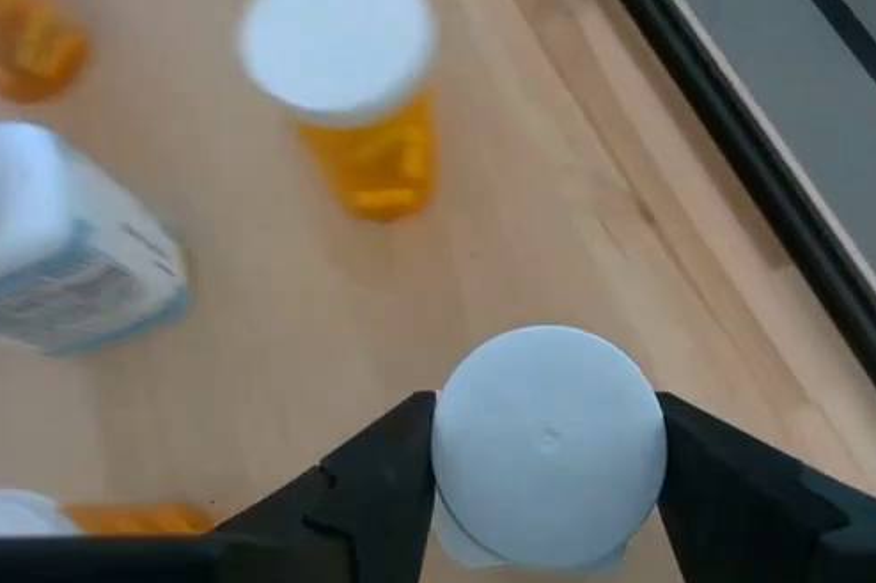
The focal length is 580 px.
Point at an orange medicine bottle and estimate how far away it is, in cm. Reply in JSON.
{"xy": [339, 46], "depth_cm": 13.4}
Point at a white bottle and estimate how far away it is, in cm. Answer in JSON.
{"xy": [59, 275], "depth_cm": 13.7}
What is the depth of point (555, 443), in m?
0.095
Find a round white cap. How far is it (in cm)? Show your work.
Position in the image: (547, 429)
Opposite edges: (549, 326), (549, 567)
Size in pixels = 567 - 326 = 241 px
Physical size ≈ 3.9 cm
Depth = focal length · physical size / size in pixels = 580 · 3.9 / 241 = 9.4 cm
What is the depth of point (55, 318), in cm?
15.2
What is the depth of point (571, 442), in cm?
9.5
